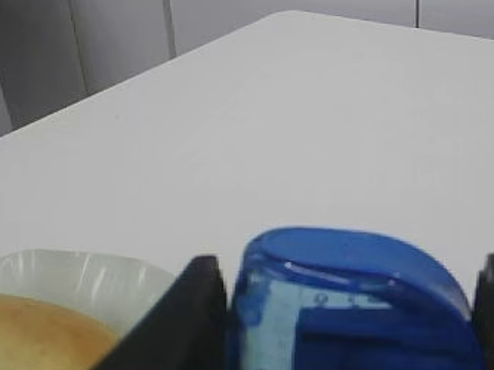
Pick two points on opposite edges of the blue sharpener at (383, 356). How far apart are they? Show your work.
Physical span ~ 3.6 cm
Endpoints: (228, 356), (481, 356)
Span in pixels = 481 - 228 = 253 px
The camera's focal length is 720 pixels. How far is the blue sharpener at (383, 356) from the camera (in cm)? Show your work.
Depth = focal length * physical span / span in pixels = 720 * 3.6 / 253 = 10.2 cm
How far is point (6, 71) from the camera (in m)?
1.705
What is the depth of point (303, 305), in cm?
10.1
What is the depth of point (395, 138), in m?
0.658
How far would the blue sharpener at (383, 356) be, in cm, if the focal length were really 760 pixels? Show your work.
Depth = focal length * physical span / span in pixels = 760 * 3.6 / 253 = 10.8 cm
